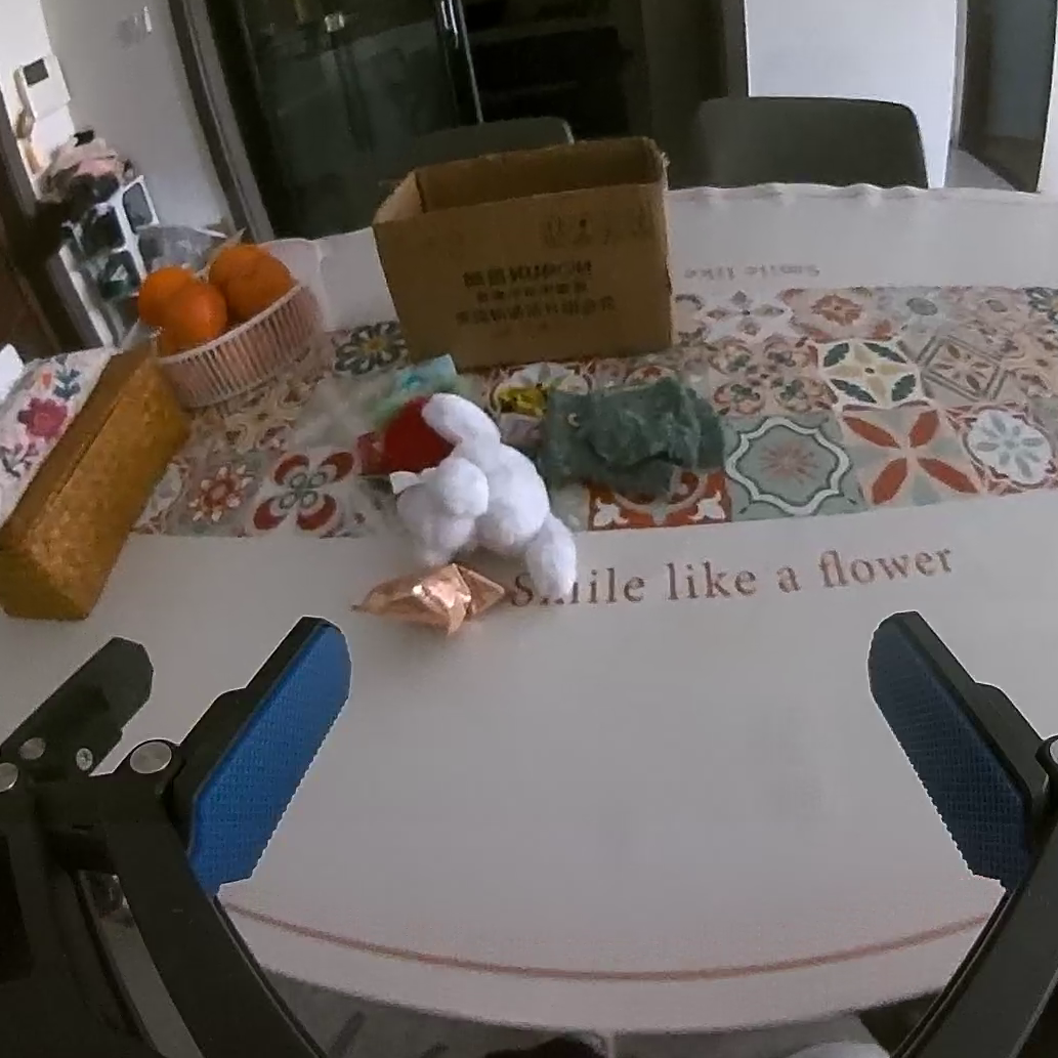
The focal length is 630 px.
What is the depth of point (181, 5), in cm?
117.3
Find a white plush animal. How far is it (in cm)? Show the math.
Location: (487, 493)
Edges: (417, 541), (538, 474)
Apparent size = sqrt((538 - 417)^2 + (541 - 474)^2) = 138 px
Actual size: about 8.4 cm
Distance = focal length * actual size / apparent size = 630 * 8.4 / 138 = 38.3 cm
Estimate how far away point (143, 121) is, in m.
1.406
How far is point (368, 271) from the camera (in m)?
0.751
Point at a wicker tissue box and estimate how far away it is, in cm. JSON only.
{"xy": [88, 502], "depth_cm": 39.4}
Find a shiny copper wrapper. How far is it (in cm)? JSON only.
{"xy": [447, 594], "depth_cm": 33.6}
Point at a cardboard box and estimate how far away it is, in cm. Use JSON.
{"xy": [538, 252], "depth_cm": 47.1}
